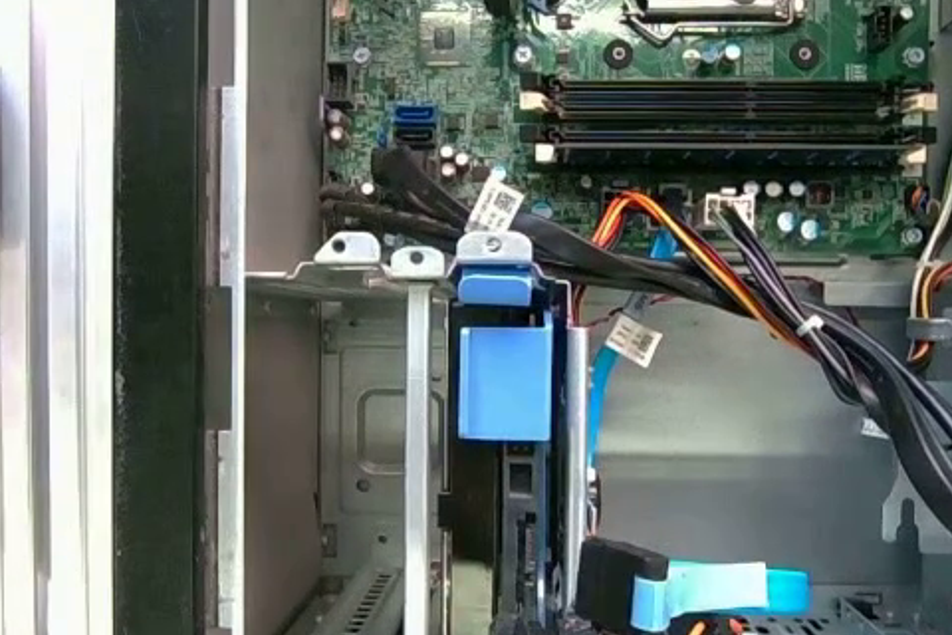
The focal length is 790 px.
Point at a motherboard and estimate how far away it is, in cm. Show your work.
Pixel: (697, 34)
Edges: (328, 57), (929, 57)
Size in pixels = 929 - 328 = 601 px
Physical size ≈ 24.2 cm
Distance = focal length * physical size / size in pixels = 790 * 24.2 / 601 = 31.8 cm
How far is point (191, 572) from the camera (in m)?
0.168
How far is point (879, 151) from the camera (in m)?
0.292
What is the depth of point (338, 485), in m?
0.335
